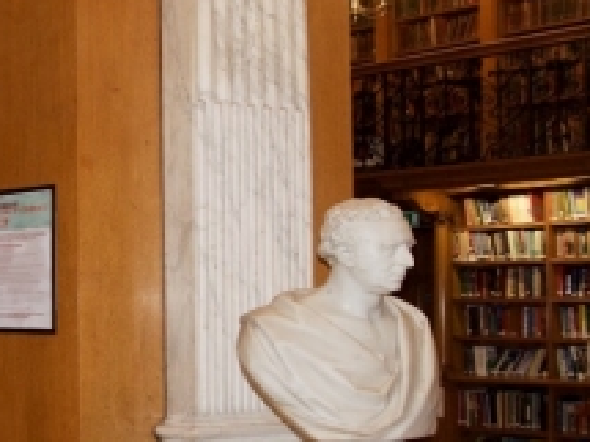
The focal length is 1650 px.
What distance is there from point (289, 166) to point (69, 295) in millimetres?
704

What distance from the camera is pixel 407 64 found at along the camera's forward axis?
41.1 feet

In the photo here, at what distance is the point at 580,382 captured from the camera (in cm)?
1188

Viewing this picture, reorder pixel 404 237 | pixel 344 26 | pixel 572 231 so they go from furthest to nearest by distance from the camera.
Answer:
pixel 572 231 → pixel 344 26 → pixel 404 237

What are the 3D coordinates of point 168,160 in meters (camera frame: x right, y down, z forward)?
(-0.33, -0.16, 4.35)

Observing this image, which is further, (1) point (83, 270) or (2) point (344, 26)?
(2) point (344, 26)

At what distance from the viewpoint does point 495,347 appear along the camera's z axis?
1274 cm

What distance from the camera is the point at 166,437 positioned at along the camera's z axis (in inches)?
168

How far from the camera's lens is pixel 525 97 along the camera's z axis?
12219 mm

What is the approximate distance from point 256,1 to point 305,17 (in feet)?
0.82

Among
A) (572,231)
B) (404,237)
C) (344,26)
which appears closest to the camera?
(404,237)

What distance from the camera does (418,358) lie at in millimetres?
3947

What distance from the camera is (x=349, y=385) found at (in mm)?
3845

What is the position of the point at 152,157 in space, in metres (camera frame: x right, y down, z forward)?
(-0.38, -0.17, 4.36)

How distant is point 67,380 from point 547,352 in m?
8.31

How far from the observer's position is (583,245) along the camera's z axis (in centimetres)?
1195

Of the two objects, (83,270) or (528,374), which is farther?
(528,374)

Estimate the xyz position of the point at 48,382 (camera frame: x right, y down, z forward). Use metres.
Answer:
(-0.65, 0.43, 4.31)

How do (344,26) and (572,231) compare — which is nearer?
(344,26)

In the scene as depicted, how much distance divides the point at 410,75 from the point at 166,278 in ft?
28.7

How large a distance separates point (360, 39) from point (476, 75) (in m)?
2.52

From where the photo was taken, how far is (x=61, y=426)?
168 inches

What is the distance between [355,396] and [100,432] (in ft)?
2.53
